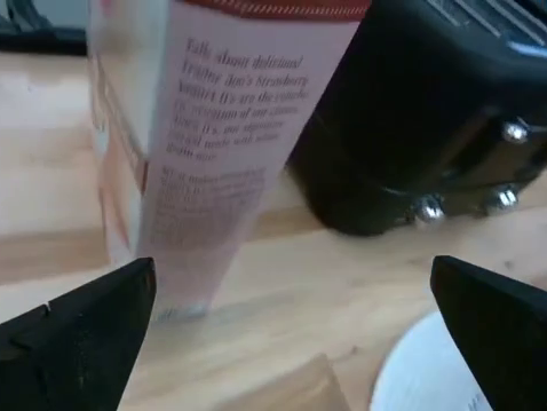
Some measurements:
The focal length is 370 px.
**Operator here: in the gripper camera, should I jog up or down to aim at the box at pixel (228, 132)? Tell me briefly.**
That's a move up.

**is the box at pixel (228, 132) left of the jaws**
Yes.

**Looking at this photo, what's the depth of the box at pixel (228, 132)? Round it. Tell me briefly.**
The box at pixel (228, 132) sits about 11 cm away.

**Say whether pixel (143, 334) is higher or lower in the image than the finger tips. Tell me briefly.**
In the image, pixel (143, 334) appears lower than the finger tips.

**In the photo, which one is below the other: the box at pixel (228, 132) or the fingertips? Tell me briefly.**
In the photo, the fingertips are below the box at pixel (228, 132).

